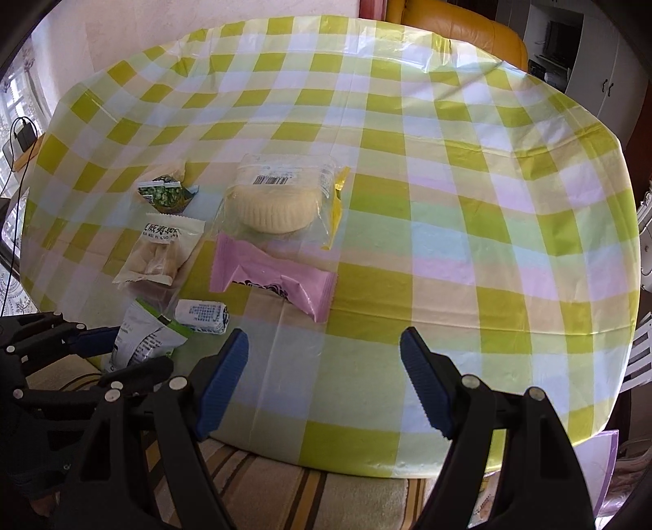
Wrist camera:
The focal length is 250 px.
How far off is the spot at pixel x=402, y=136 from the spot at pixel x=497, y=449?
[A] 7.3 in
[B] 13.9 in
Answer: [B] 13.9 in
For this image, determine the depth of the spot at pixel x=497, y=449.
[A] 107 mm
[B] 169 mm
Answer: [A] 107 mm
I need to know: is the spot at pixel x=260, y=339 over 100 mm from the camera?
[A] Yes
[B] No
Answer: [A] Yes
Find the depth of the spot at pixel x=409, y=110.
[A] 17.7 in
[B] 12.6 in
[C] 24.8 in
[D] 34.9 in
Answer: [B] 12.6 in
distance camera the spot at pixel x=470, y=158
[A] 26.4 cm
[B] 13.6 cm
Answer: [A] 26.4 cm
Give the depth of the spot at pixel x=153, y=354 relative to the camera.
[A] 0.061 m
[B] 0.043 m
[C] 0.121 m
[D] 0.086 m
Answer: [C] 0.121 m
